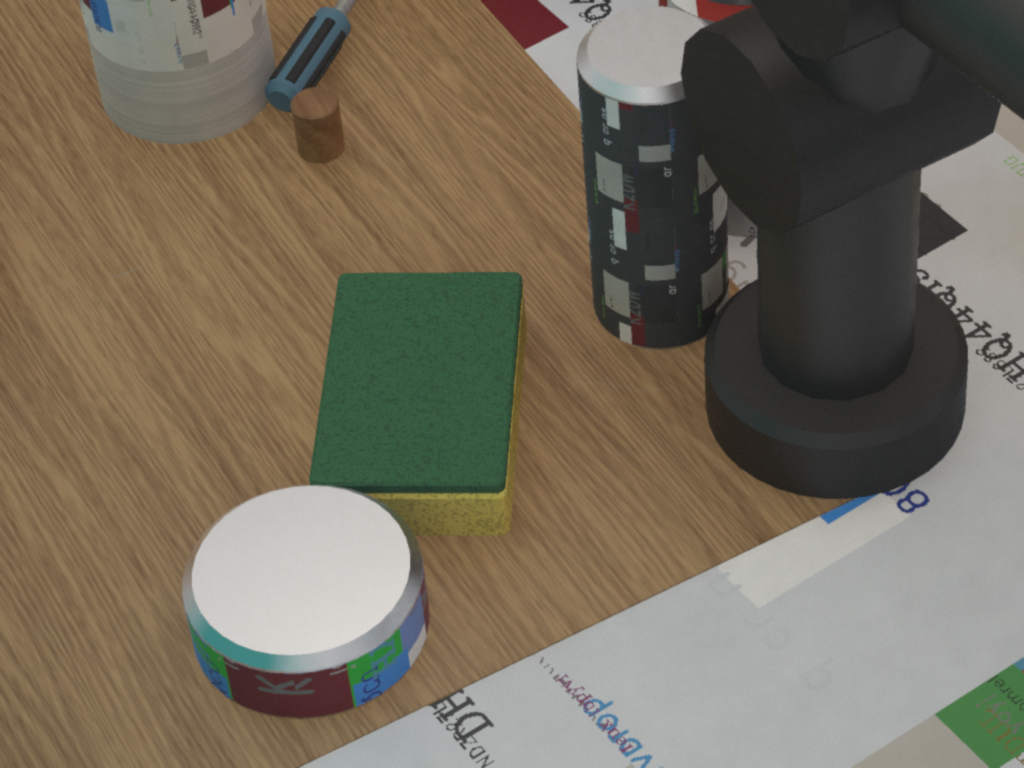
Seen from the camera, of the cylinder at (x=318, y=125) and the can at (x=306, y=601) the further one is the cylinder.
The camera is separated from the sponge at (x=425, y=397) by 110.0 cm.
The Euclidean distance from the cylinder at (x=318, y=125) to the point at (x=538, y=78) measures 10.4 cm.
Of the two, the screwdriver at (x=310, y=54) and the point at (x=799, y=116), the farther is the screwdriver at (x=310, y=54).
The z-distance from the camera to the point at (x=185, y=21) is 120.7 cm.
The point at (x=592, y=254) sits 113.4 cm from the camera.
